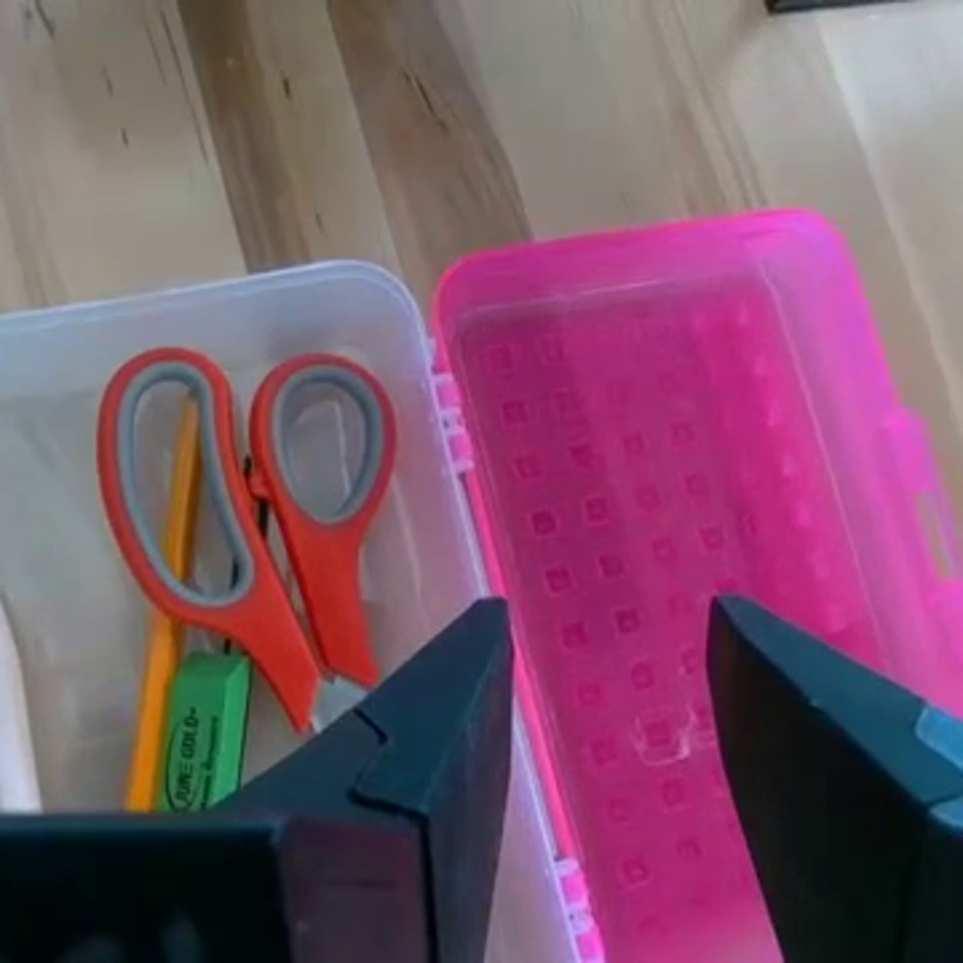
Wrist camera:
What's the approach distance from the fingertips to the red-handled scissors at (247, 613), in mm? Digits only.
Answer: 95
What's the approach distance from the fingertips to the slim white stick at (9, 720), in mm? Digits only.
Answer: 84
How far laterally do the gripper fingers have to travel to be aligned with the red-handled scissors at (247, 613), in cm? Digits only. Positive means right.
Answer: -8.3
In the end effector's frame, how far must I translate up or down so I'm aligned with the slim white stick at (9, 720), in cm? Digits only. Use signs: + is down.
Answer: 7.4
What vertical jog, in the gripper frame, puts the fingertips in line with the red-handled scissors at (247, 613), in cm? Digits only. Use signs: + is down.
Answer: 5.0
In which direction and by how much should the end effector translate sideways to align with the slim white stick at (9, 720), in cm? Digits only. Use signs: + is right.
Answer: -14.2
